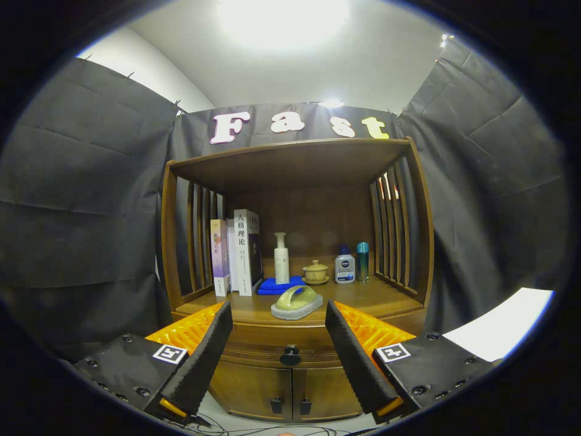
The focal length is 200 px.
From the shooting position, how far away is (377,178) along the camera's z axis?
0.595 m

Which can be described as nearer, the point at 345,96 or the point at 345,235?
the point at 345,235

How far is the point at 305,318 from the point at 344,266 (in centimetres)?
27.8

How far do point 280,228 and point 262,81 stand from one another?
2563 millimetres

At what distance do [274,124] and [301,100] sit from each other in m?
1.239

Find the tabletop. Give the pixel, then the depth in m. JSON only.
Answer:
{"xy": [362, 297], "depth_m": 0.428}

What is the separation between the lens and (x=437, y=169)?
3.520ft

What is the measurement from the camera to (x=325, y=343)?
296mm

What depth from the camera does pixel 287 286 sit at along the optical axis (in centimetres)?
51.2

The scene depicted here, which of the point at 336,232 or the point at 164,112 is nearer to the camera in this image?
the point at 336,232

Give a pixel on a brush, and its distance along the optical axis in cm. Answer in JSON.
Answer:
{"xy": [296, 302], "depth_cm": 35.7}

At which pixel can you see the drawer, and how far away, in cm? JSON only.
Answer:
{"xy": [286, 339], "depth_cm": 30.5}

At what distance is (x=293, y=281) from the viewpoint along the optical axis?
568 millimetres

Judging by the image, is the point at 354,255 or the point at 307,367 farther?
the point at 354,255

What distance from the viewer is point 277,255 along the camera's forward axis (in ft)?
1.891

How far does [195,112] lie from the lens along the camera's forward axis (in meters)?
1.317

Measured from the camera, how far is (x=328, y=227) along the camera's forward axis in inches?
26.92

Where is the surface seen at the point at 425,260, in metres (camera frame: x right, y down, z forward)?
(0.261, 0.088, 0.309)

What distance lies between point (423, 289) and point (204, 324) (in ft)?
1.276

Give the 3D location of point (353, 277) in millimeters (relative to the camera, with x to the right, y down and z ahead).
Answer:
(194, 206, 564)
